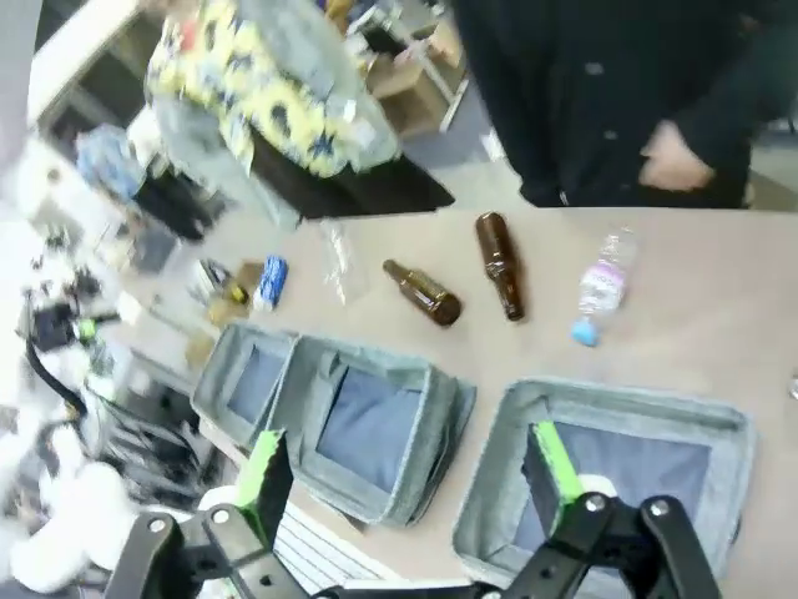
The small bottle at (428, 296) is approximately 2 in in width.
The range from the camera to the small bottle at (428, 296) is 27 in.
